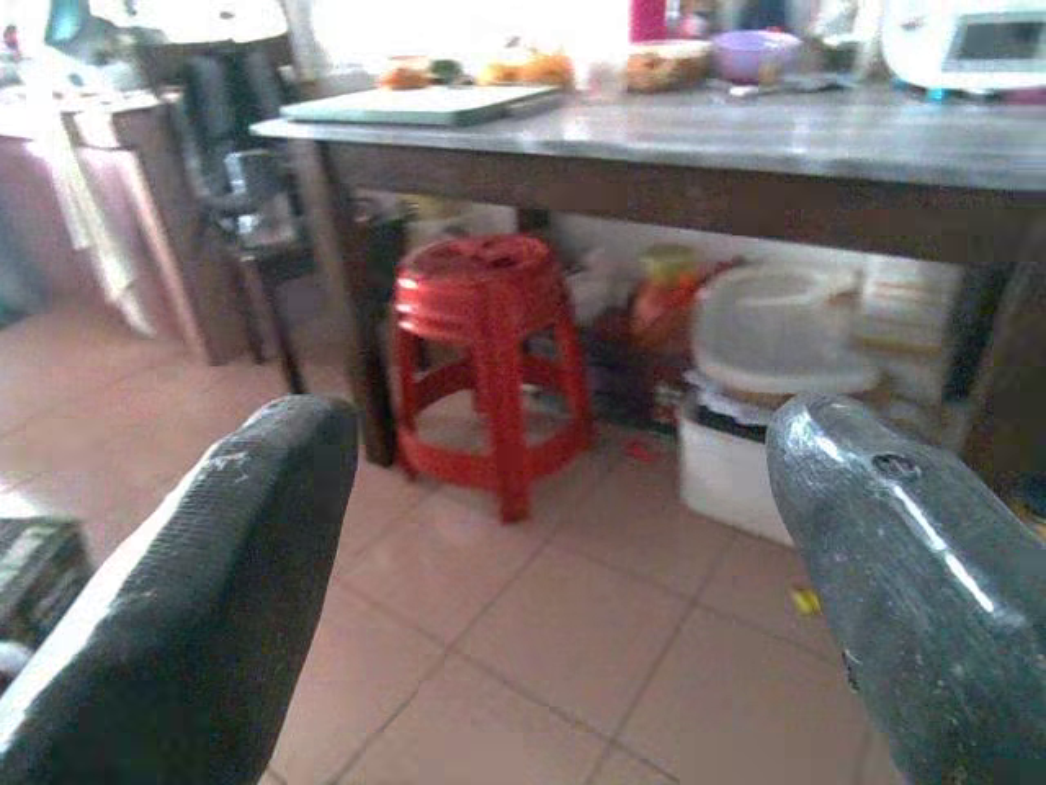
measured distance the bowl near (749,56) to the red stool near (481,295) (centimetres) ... 57.2
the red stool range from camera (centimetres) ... 105.7
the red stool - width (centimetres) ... 34.8
